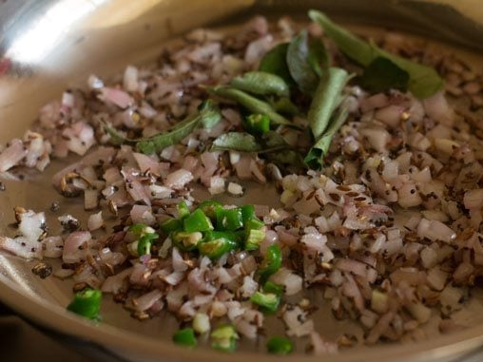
Query: Give me the width of the green chili slice near [270, 262], please. I need it in mm.
Result: 6 mm
Query: How far away does the green chili slice near [270, 262] sit from the point where this was shot (mm)?
Result: 297 mm
Query: How much does the curry leaf near [370, 52] measure along its longest side (mm)?
Result: 53 mm
